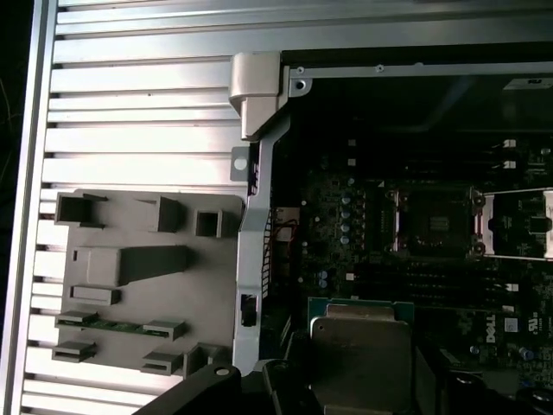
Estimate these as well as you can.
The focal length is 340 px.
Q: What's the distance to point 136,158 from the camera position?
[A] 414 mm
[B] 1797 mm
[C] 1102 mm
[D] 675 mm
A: [A] 414 mm
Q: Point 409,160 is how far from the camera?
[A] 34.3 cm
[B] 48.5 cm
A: [A] 34.3 cm
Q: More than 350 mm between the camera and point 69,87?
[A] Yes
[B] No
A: [A] Yes
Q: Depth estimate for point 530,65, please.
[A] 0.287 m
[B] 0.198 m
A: [B] 0.198 m
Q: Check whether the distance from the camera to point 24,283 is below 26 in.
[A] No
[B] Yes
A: [B] Yes
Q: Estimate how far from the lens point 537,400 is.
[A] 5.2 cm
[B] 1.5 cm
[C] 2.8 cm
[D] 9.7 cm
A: [D] 9.7 cm
